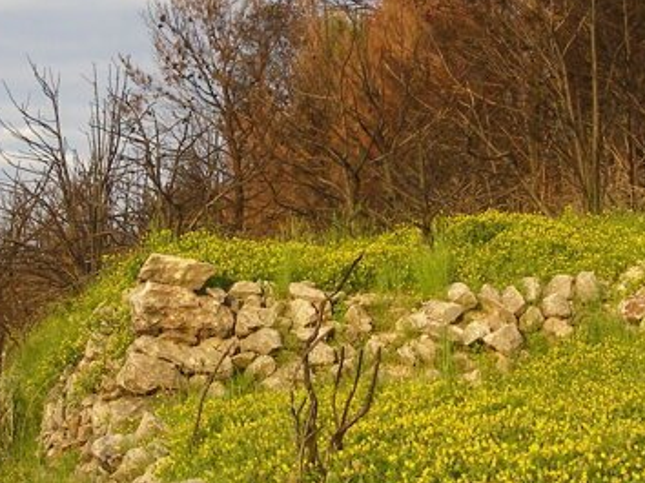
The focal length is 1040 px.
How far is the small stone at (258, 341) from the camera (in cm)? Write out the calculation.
Opposite edges: (241, 351), (280, 333)
True span ~ 36.1 cm
Span in pixels = sqrt((280 - 241)**2 + (351 - 333)**2) = 43 px
Distance from the camera = focal length * true span / span in pixels = 1040 * 36.1 / 43 = 873.1 cm
